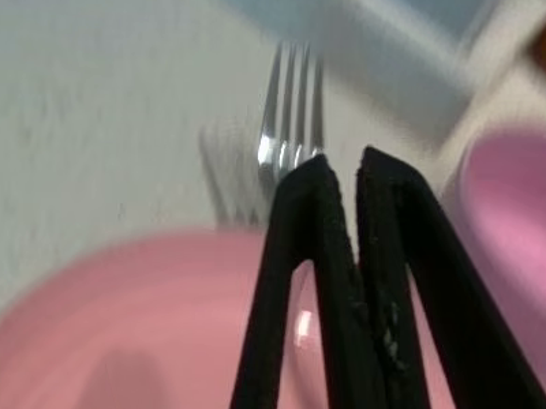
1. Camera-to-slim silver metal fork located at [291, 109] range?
Somewhere near 391 millimeters.
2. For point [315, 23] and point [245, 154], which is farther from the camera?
Point [315, 23], it's more distant.
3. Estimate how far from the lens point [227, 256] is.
Its depth is about 291 millimeters.
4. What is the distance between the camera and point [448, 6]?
401 millimeters or so.
